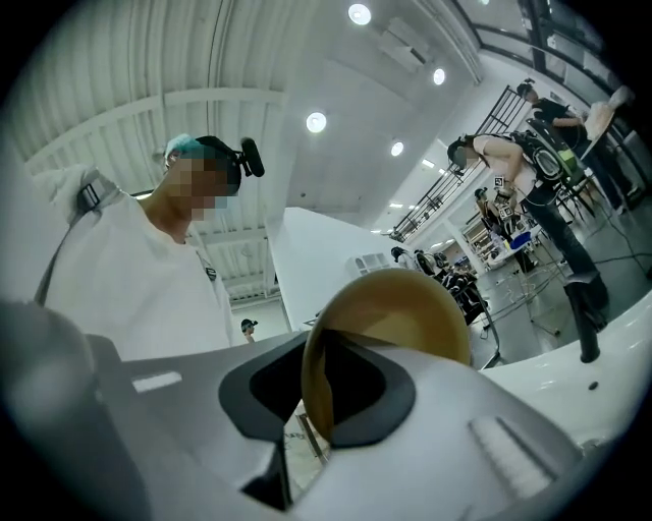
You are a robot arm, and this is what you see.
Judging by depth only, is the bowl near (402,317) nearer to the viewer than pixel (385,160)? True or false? True.
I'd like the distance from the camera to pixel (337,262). 3.10 metres.
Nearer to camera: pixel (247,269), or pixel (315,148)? Pixel (247,269).
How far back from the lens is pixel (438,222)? 4.71 metres.
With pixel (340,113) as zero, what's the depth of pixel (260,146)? -2.09 metres.
